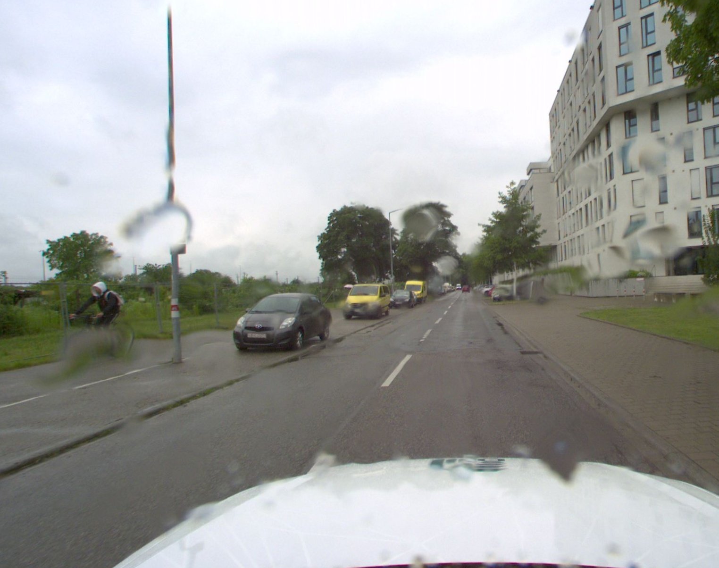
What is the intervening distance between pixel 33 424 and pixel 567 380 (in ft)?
23.0

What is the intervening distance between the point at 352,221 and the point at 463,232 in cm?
1856

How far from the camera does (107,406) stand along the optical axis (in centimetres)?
721

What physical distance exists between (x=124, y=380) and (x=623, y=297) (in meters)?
28.3

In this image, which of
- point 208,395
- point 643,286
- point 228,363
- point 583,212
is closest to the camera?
point 208,395

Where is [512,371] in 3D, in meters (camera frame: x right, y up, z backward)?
(2.62, -1.48, -7.43)

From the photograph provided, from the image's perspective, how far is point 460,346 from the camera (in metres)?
10.6

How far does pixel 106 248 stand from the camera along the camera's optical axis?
291 ft

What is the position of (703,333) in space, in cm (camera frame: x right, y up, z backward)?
(783, -114, -904)

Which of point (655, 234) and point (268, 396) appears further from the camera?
point (655, 234)

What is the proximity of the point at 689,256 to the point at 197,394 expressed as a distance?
123 feet

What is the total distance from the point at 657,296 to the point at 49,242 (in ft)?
303

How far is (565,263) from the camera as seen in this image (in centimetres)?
5547

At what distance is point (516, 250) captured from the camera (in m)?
35.0

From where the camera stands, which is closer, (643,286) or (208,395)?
(208,395)

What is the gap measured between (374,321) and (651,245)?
83.2 feet

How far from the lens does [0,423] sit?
671cm

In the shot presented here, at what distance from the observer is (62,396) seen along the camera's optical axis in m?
8.09

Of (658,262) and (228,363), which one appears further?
(658,262)

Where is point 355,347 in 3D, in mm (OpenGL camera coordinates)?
(8, -1642, -12298)

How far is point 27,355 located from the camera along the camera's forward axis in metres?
13.4

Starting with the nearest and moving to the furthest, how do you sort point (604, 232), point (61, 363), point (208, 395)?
1. point (208, 395)
2. point (61, 363)
3. point (604, 232)

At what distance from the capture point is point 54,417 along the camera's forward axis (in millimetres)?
6863
